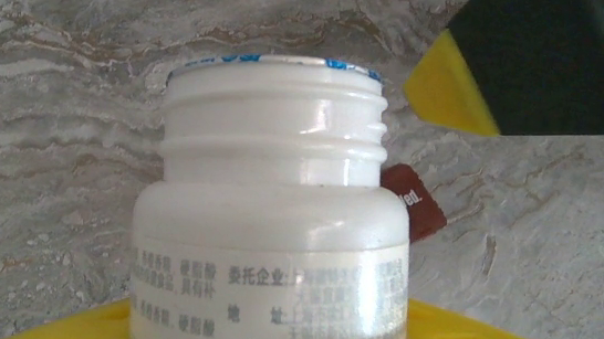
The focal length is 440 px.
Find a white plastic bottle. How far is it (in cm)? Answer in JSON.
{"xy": [270, 234], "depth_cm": 5.4}
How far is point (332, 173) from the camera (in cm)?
6.1
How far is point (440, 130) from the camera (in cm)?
27.2
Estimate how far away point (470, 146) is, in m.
0.268
